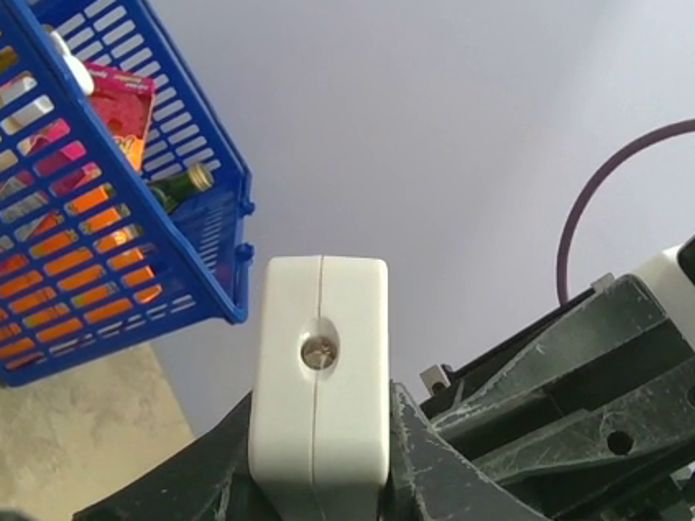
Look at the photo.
1. Is the blue basket at (48, 166) out past 800 mm from the camera?
no
2. Say whether the white remote control at (319, 380) is located less than 200 mm from the camera that shot this.
yes
3. please estimate depth for the spot at pixel (288, 263)
No need to be exact.
around 100 mm
